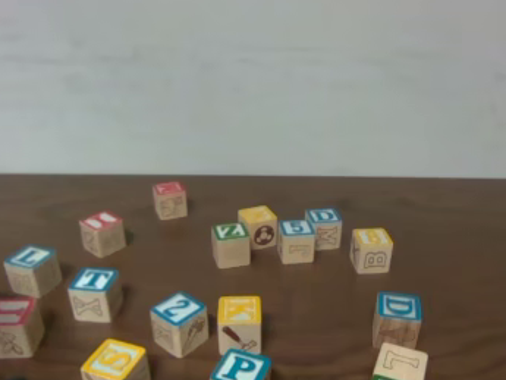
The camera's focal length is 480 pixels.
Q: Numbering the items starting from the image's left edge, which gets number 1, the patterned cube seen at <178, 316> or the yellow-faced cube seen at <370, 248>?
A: the patterned cube
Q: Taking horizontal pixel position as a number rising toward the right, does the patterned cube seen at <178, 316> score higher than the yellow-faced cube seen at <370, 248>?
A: no
